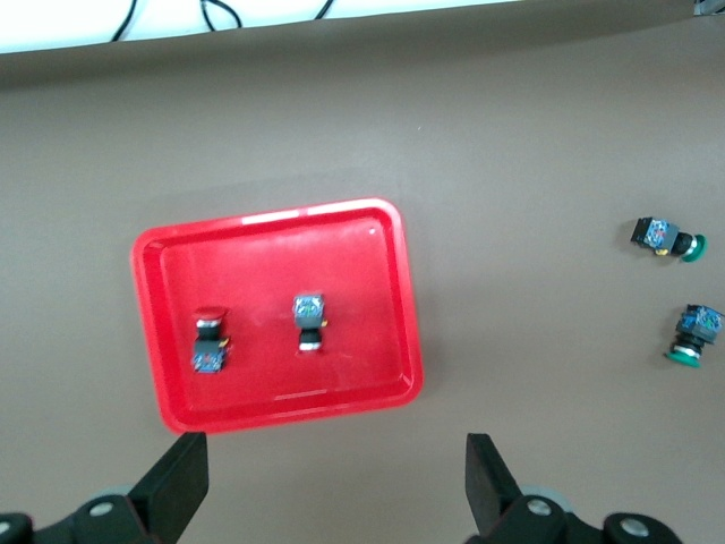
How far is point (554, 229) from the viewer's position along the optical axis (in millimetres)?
570

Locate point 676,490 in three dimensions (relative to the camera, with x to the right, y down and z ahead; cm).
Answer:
(43.2, 29.6, 60.5)

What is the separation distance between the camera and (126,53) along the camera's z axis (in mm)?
534

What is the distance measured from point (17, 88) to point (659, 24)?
80.5 cm

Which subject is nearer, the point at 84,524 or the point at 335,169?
the point at 84,524

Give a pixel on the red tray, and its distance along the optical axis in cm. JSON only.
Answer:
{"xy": [363, 295], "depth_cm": 56.9}

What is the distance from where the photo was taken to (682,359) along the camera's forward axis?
56.1 centimetres

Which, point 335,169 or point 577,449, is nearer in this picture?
point 335,169

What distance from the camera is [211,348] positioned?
536 mm

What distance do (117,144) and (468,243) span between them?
18.07 inches

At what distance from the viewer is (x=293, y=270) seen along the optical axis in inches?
22.15

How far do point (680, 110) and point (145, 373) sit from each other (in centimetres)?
77.3

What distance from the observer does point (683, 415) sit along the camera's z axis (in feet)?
1.958

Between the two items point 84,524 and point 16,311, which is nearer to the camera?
point 84,524

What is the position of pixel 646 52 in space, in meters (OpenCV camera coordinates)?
(0.359, -0.287, 0.557)

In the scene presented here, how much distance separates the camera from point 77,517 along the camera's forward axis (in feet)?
0.331

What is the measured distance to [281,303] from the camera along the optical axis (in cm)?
56.6

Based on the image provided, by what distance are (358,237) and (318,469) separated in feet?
1.027
